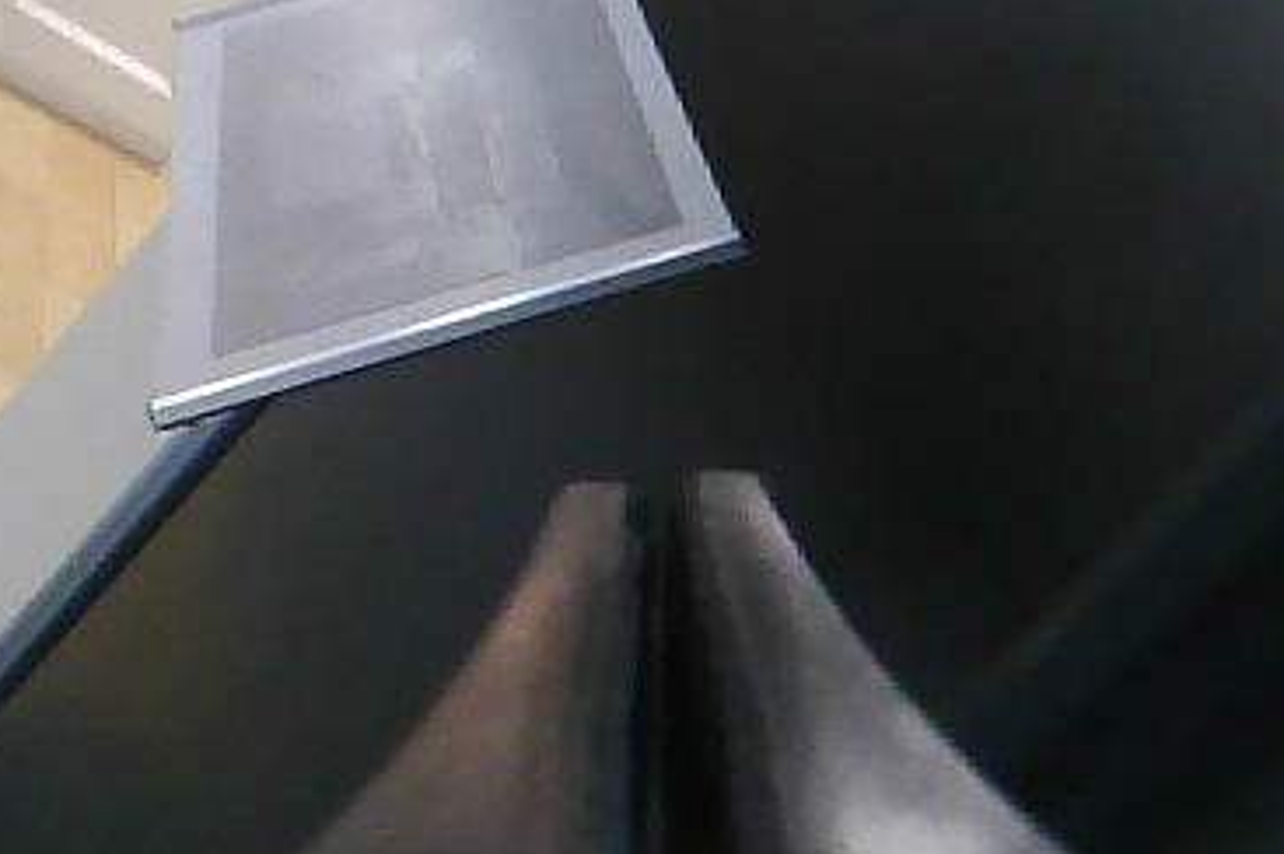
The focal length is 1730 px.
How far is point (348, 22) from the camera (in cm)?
76.8
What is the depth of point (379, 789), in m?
0.08
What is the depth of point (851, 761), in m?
0.08
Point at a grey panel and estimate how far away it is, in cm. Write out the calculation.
Location: (425, 162)
Edge pixels: (167, 227), (666, 74)
Apparent size = √((666 - 167)² + (227 - 74)²) = 522 px
Real size ≈ 20.6 cm
Depth = focal length × real size / apparent size = 1730 × 20.6 / 522 = 68.3 cm
